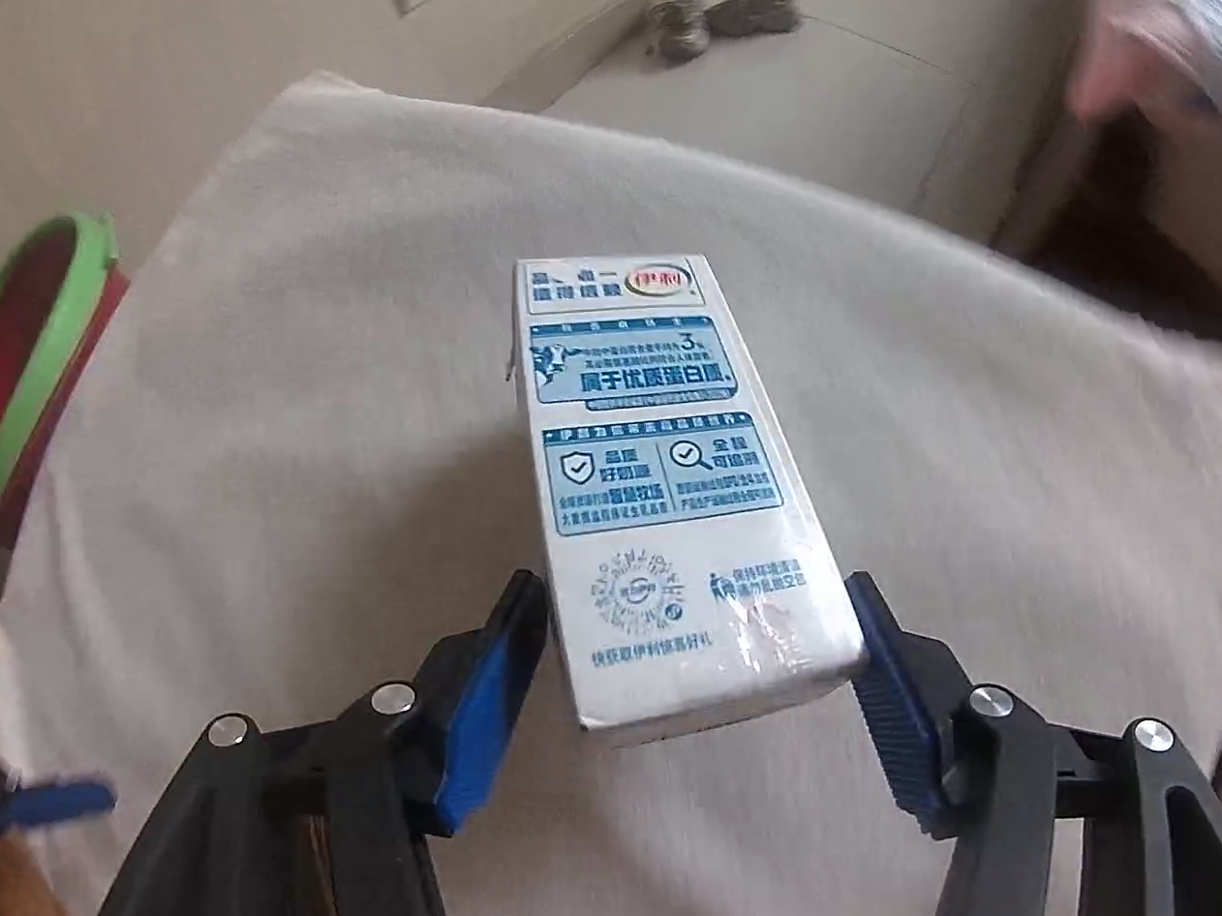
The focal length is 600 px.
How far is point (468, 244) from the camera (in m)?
0.190
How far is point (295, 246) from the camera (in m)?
0.197
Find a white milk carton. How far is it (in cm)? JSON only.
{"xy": [701, 604], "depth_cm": 9.2}
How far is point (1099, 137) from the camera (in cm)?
30.8
